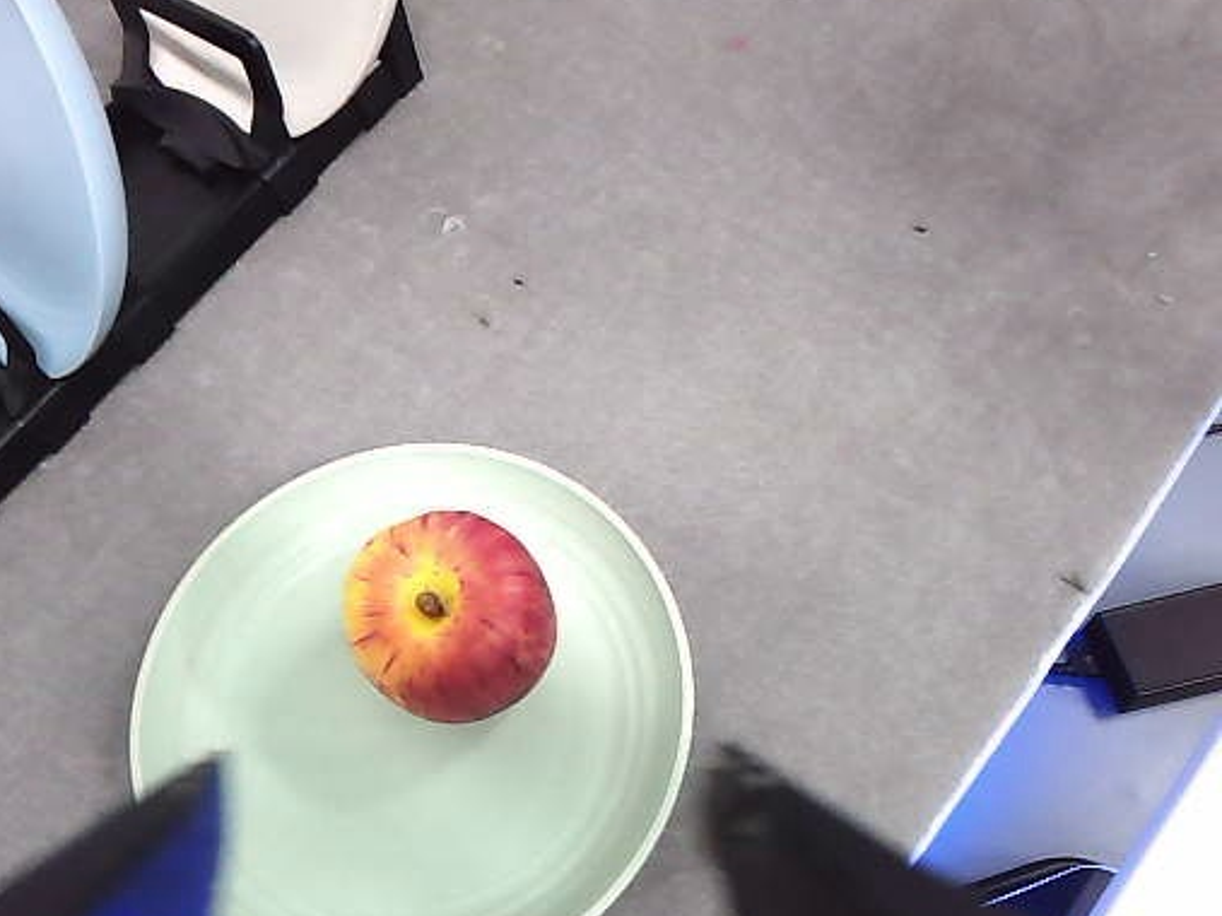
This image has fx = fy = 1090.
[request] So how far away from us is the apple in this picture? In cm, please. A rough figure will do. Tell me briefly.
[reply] Along the camera's viewing axis, the apple is 37 centimetres out.
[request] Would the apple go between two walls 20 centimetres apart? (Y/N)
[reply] Y.
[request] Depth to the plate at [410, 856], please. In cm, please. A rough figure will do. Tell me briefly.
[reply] The depth of the plate at [410, 856] is 39 centimetres.
